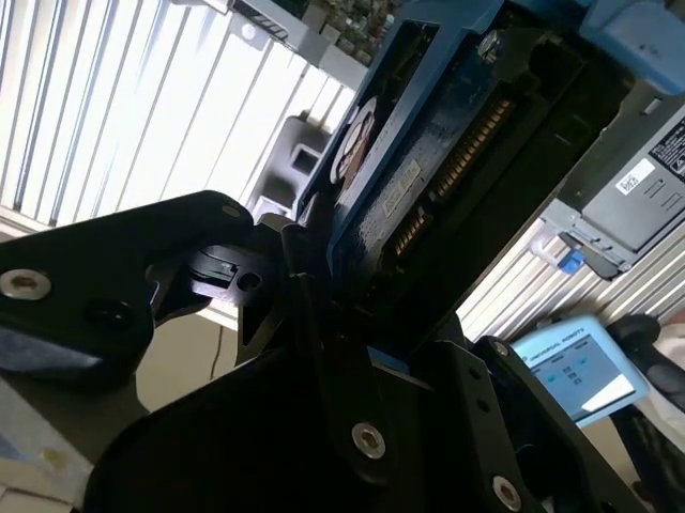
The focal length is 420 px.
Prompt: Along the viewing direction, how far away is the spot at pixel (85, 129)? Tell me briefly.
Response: About 45 centimetres from the camera.

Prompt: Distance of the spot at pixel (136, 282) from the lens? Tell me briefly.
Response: 7 centimetres or so.

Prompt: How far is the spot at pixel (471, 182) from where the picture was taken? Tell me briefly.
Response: 9 centimetres.

